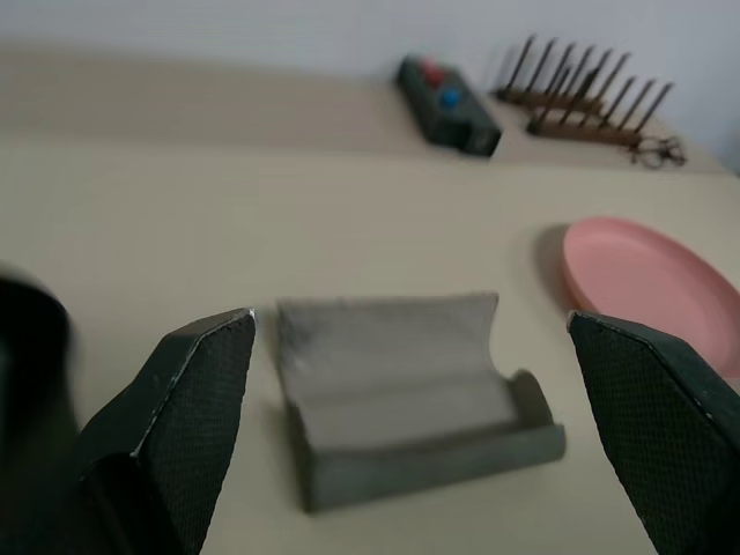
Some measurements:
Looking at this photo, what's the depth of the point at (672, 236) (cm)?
Around 53.1 cm.
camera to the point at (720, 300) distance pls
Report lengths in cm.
The camera is 44.0 cm from the point at (720, 300).
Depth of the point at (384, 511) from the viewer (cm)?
Depth: 23.5 cm.
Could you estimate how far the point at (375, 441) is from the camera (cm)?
The camera is 25.7 cm from the point at (375, 441).
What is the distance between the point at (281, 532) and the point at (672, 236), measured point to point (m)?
Roughly 0.535 m.
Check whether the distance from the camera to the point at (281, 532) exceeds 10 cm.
Yes.
